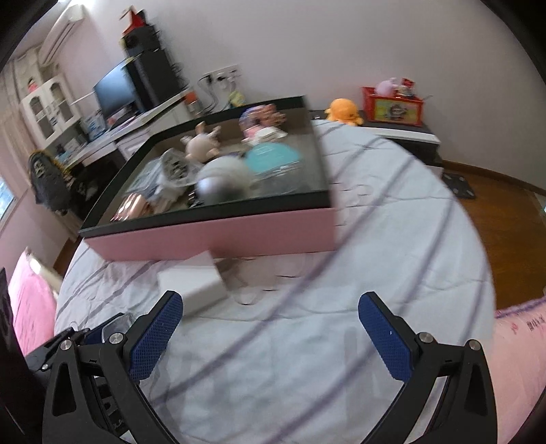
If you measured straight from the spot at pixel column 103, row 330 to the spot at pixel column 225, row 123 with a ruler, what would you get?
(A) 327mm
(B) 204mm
A
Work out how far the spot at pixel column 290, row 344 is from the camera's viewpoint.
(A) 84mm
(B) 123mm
B
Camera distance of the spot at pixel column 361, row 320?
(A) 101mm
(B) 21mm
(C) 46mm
A
